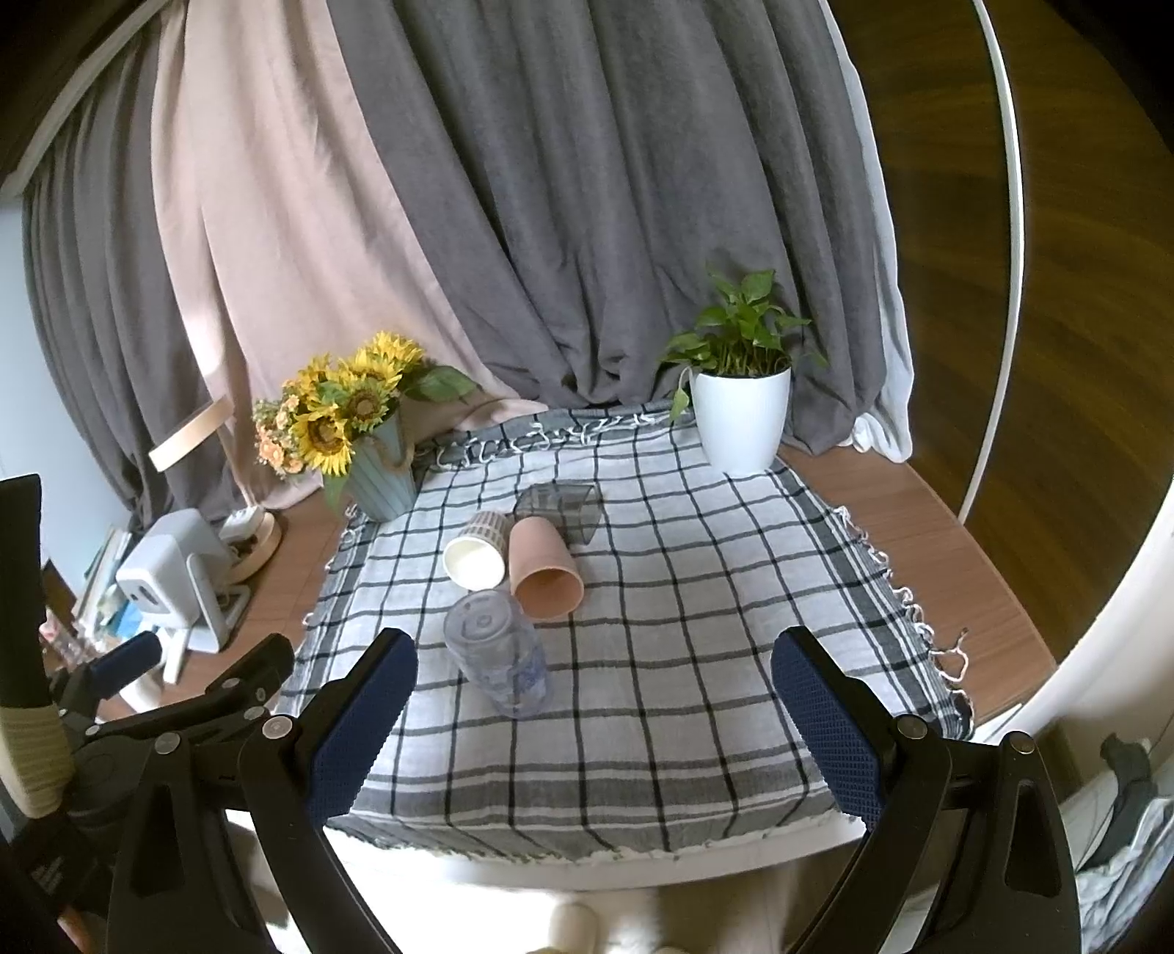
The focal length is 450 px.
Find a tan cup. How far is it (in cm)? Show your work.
Position in the image: (560, 581)
Opposite edges: (519, 521), (559, 616)
Span in pixels = sqrt((559 - 519)^2 + (616 - 521)^2) = 103 px
Actual span ≈ 11.7 cm
Distance = focal length * actual span / span in pixels = 450 * 11.7 / 103 = 51.1 cm
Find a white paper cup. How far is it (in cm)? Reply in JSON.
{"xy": [475, 555], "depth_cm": 49.9}
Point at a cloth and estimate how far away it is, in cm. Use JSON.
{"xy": [662, 740], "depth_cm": 34.2}
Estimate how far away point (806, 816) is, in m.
0.283
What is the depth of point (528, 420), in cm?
77.2
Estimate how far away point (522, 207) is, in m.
0.528
